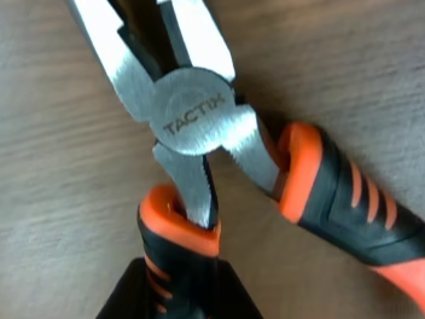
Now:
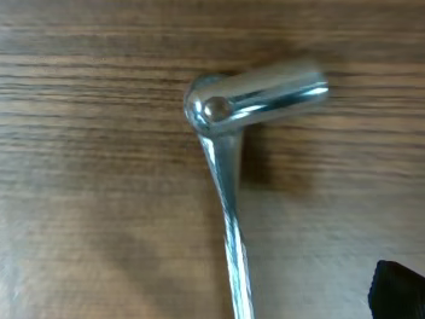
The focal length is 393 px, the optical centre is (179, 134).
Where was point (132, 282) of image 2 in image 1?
out of view
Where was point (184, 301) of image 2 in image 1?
out of view
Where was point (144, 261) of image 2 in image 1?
out of view
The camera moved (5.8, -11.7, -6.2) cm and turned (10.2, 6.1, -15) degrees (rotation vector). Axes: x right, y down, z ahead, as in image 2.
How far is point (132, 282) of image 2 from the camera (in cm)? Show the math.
Match in image 1: out of view, so can't triangulate
Estimated depth: about 12.6 cm
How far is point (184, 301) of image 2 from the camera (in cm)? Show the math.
Match in image 1: out of view, so can't triangulate
Estimated depth: about 12.8 cm
